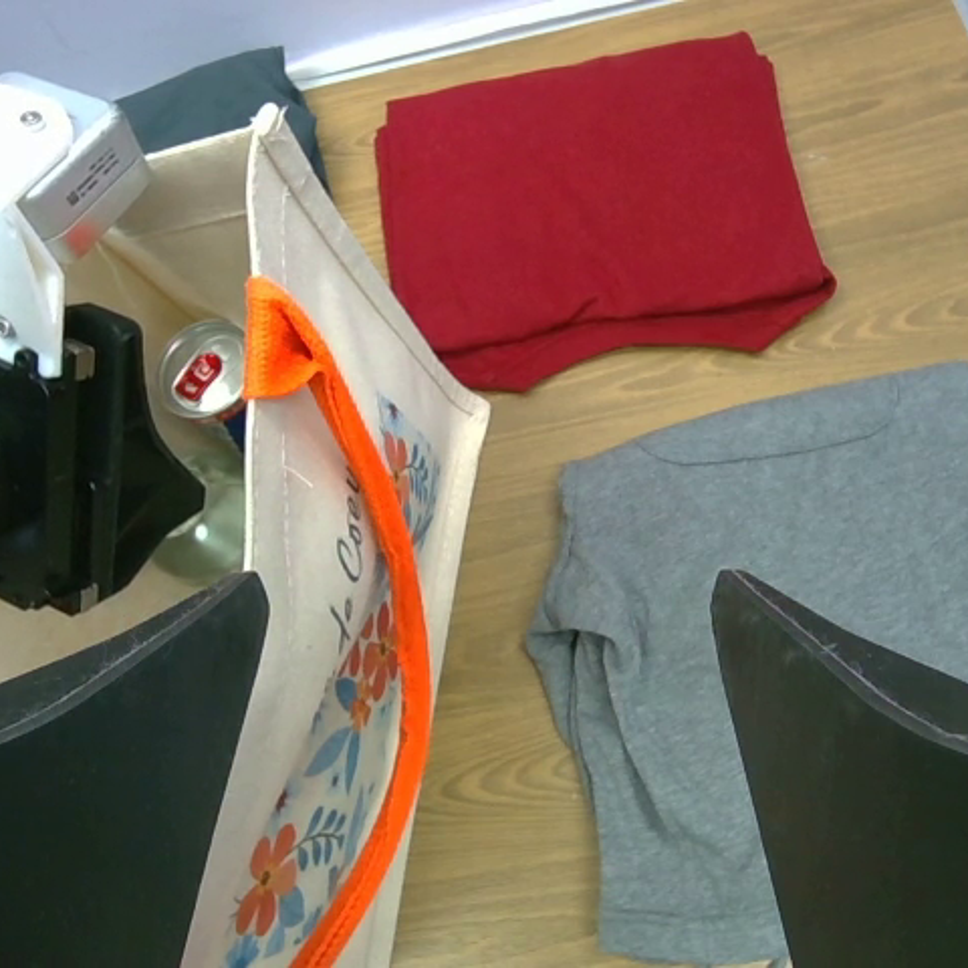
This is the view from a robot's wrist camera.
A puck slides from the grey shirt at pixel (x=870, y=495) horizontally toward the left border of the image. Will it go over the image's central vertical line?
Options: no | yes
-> yes
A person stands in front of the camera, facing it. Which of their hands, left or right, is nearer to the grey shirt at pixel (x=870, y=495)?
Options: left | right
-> left
